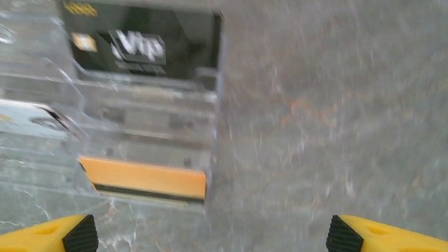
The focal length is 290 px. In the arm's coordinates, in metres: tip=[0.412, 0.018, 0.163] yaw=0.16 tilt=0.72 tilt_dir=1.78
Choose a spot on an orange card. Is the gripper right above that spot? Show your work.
Orange card: at (144, 182)
Going straight down, the gripper lands at: (219, 209)
Gap right in the image: about -0.054 m
Gap up in the image: about 0.020 m
Image right, in the arm's axes = (cos(yaw), sin(yaw)) = (cos(0.16), sin(0.16)) = (0.987, 0.159)
Image up, in the arm's axes = (-sin(yaw), cos(yaw)) = (-0.159, 0.987)
Move = gap right * image right + gap up * image up = -0.054 * (0.987, 0.159) + 0.020 * (-0.159, 0.987) = (-0.056, 0.011) m
New position = tip + move = (0.412, 0.018) + (-0.056, 0.011) = (0.356, 0.029) m
Distance to move = sqrt((-0.056)^2 + 0.011^2) = 0.057 m
Lined up (within 0.02 m)? 0.057 >= 0.02, so no
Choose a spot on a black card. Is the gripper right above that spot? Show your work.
Black card: at (144, 42)
Going straight down, the gripper lands at: (219, 209)
Gap right in the image: about -0.040 m
Gap up in the image: about 0.094 m
Image right, in the arm's axes = (cos(yaw), sin(yaw)) = (cos(0.16), sin(0.16)) = (0.987, 0.159)
Image up, in the arm's axes = (-sin(yaw), cos(yaw)) = (-0.159, 0.987)
Move = gap right * image right + gap up * image up = -0.040 * (0.987, 0.159) + 0.094 * (-0.159, 0.987) = (-0.054, 0.086) m
New position = tip + move = (0.412, 0.018) + (-0.054, 0.086) = (0.358, 0.104) m
Distance to move = sqrt((-0.054)^2 + 0.086^2) = 0.102 m
Lined up (within 0.02 m)? 0.102 >= 0.02, so no
